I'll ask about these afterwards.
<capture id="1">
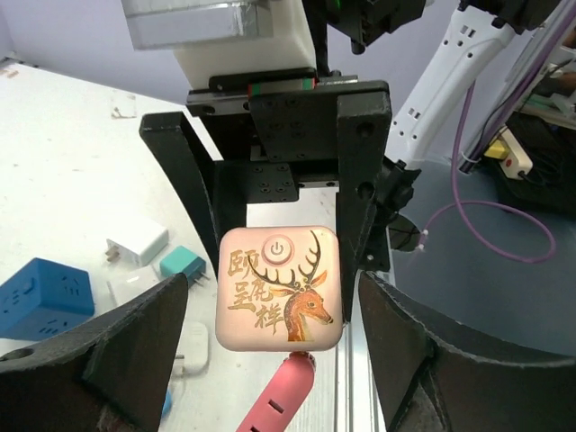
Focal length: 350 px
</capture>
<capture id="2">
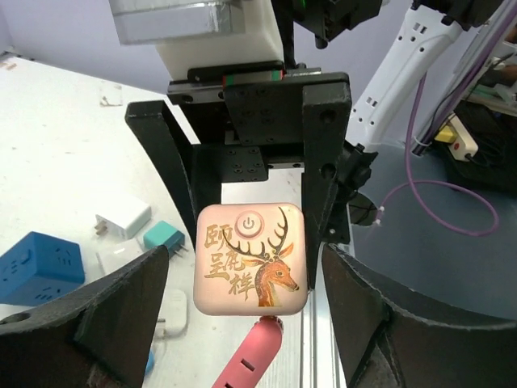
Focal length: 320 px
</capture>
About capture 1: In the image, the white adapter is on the left.
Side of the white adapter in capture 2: left.
